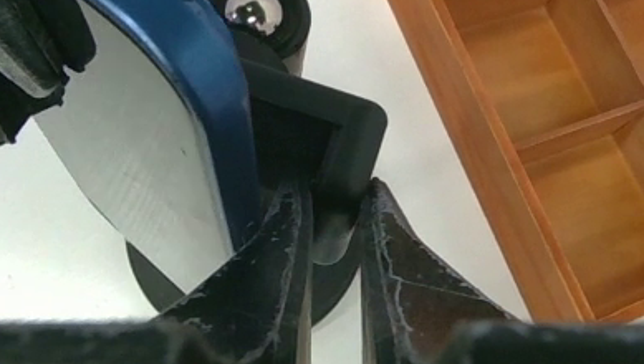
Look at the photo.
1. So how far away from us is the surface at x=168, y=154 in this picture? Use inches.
4.1 inches
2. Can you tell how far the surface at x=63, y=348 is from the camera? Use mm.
36 millimeters
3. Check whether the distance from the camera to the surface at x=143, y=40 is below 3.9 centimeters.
no
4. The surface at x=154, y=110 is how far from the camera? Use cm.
9.2 centimeters
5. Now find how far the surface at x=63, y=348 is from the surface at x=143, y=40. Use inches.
1.8 inches
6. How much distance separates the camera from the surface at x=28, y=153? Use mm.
350 millimeters
